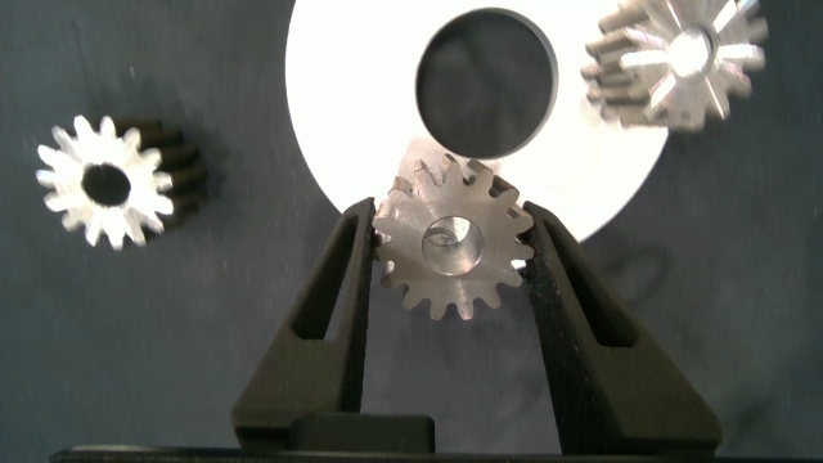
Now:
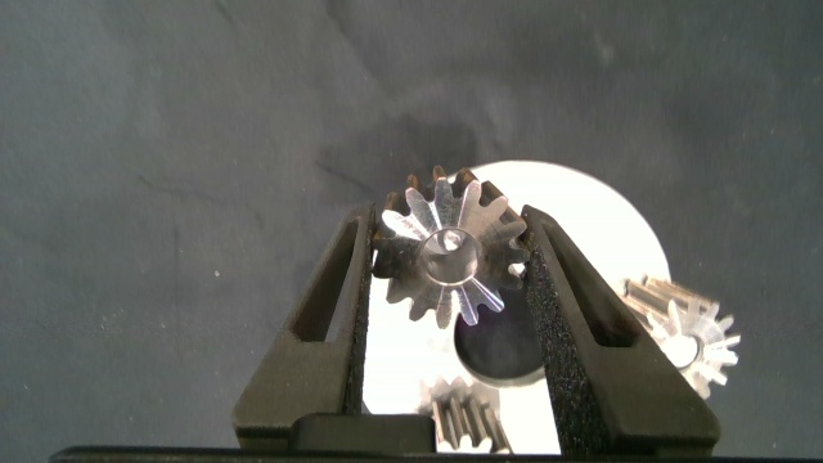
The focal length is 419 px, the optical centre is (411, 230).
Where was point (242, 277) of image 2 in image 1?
[162, 71]
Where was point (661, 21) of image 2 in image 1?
out of view
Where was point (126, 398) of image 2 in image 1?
[73, 234]
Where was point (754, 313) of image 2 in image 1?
[801, 41]
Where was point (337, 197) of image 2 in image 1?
out of view
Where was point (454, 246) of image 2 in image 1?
moved
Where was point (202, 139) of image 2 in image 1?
out of view
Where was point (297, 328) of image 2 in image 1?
on the gripper
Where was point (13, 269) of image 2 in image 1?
out of view
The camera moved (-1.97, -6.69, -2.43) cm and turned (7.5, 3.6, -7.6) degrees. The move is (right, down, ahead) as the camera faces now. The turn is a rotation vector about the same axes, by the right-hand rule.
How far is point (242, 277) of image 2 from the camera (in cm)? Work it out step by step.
Match in image 1: (162, 71)
Lens distortion: small
Corrected for the turn = (162, 71) rotated by (-7.5, -3.6, 7.6) degrees = (157, 94)
Parallax in y = 94 - 277 = -183 px
Pixels from centre = 94 - 230 = -136 px
Depth = (focal length * move down - pixels from centre * move ahead) / parallax = (419 * (-6.69) - (-136) * (-2.43)) / (-183) = (-2803.11 - 330.48) / (-183) = -3133.59 / (-183) = 17.1 cm
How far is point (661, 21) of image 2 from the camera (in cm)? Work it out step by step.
Match in image 1: out of view, so can't triangulate
Depth ≈ 16.4 cm
